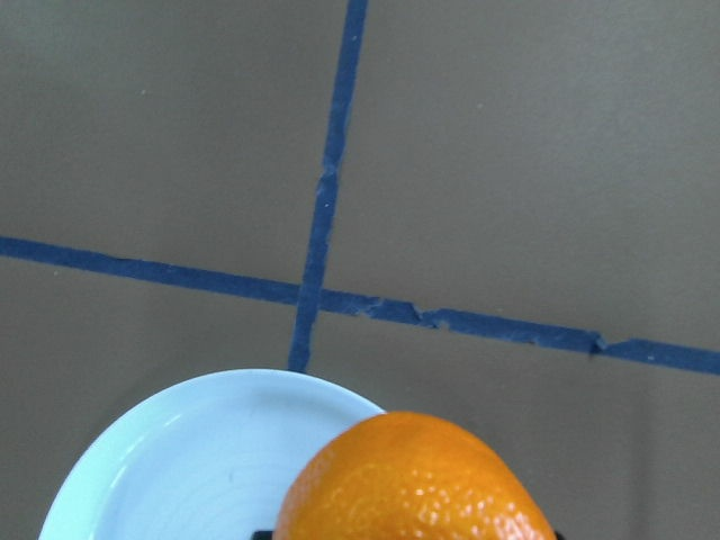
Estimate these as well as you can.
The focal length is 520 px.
In this image, the depth of point 380,366 is roughly 223 mm.
The estimated depth of point 376,272 from the camera is 227 mm.
From the viewpoint of this photo, point 332,23 is 244 mm away.
